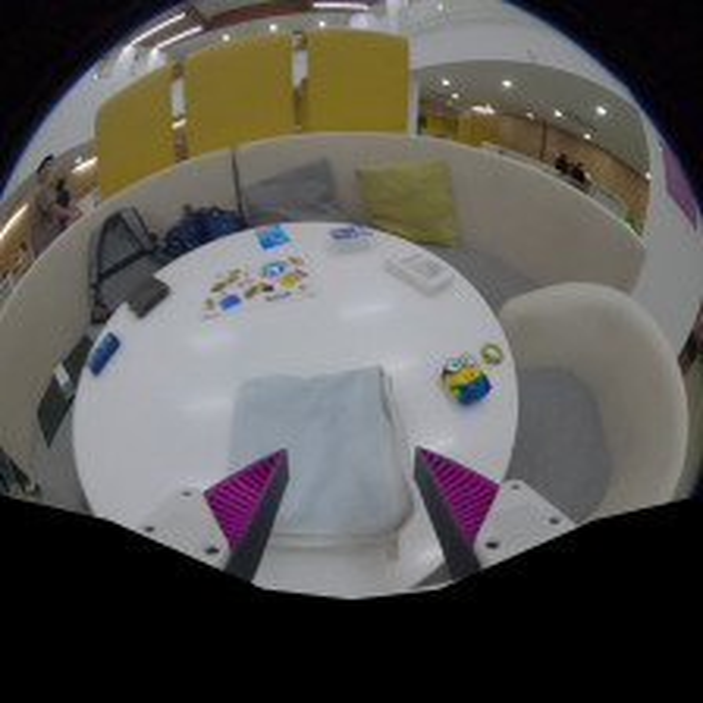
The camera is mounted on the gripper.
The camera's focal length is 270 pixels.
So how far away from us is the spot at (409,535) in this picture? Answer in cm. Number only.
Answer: 22.8
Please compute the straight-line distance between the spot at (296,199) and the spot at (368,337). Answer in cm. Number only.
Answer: 91.7
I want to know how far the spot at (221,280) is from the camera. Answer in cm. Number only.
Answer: 51.0
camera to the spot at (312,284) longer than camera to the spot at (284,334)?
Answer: yes
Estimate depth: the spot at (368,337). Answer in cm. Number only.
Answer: 40.3
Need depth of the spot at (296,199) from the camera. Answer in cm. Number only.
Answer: 102.5
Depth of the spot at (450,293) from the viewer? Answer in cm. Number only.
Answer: 47.5
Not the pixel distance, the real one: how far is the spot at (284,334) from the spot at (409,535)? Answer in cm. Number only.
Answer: 32.1
